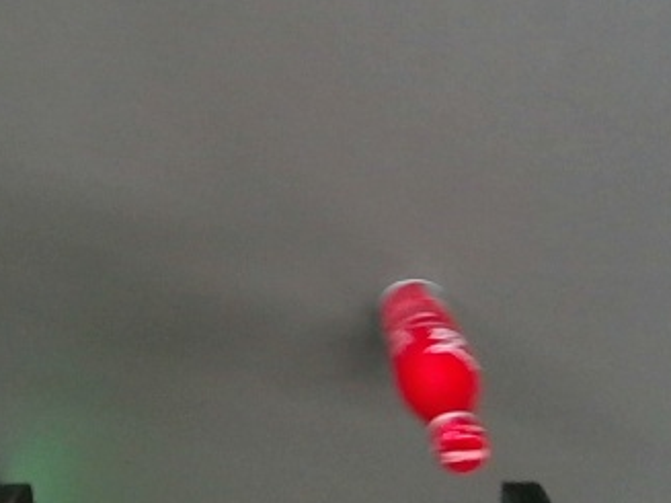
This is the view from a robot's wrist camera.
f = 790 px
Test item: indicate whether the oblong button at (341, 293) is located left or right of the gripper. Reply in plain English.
I don't see the oblong button anywhere in the frame.
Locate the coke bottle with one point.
(436, 370)
